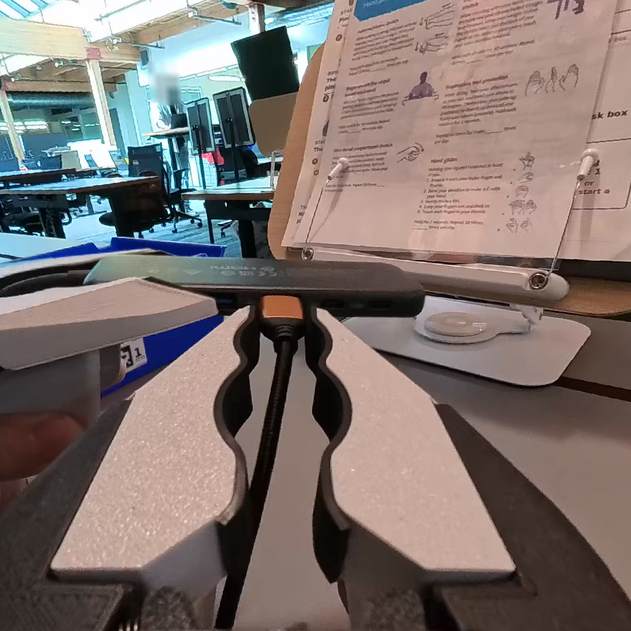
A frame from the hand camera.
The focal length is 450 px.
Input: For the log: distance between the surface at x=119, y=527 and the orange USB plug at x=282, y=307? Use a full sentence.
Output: The distance from the surface at x=119, y=527 to the orange USB plug at x=282, y=307 is 0.090 m.
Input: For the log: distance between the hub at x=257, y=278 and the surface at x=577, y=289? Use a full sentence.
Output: The distance from the hub at x=257, y=278 to the surface at x=577, y=289 is 0.251 m.
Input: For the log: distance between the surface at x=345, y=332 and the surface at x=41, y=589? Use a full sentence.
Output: The distance from the surface at x=345, y=332 to the surface at x=41, y=589 is 0.084 m.
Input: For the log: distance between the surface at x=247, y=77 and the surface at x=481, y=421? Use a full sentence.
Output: The distance from the surface at x=247, y=77 to the surface at x=481, y=421 is 2.014 m.
